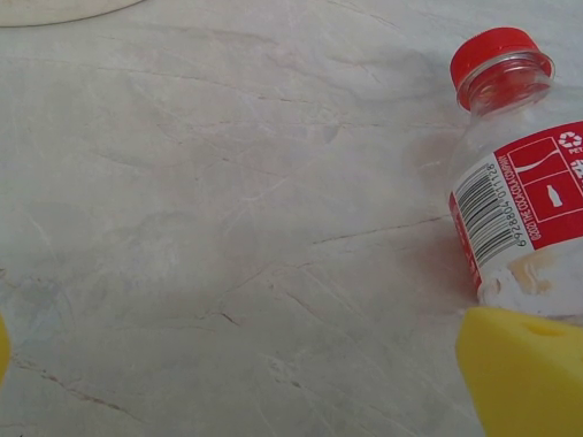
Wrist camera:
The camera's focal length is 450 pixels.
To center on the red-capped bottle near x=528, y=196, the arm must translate right.
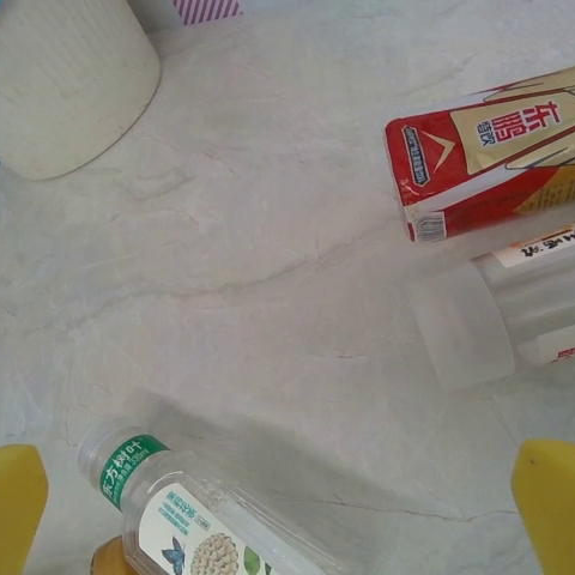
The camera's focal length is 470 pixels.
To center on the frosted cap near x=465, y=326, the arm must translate right.
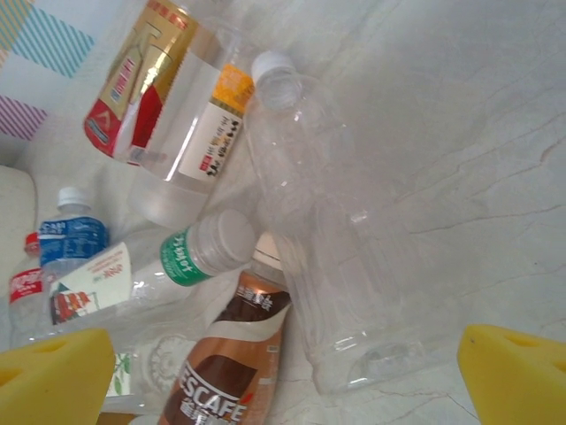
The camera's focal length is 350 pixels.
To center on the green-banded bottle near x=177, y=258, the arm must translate left.
